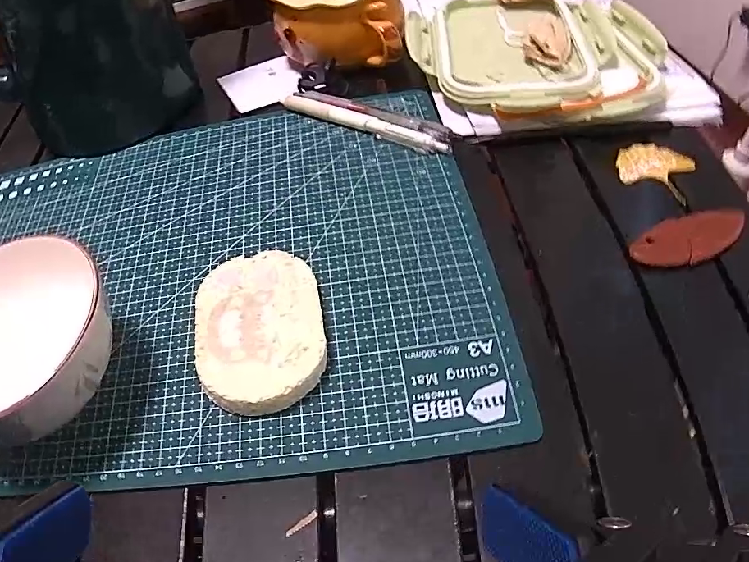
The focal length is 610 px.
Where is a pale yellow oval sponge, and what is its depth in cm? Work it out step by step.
Pixel: (261, 329)
Opposite edges: (193, 343), (323, 325)
Size in pixels = sqrt((323 - 193)**2 + (343 - 325)**2) = 131 px
Real size ~ 6.6 cm
Distance = focal length * real size / size in pixels = 610 * 6.6 / 131 = 30.7 cm
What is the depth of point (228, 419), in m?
0.291
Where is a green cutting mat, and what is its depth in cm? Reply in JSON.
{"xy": [370, 230], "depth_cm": 35.0}
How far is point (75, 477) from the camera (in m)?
0.287
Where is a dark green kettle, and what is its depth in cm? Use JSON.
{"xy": [75, 17], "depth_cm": 37.7}
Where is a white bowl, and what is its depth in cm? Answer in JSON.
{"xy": [5, 340], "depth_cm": 26.5}
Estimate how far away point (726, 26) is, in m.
0.917
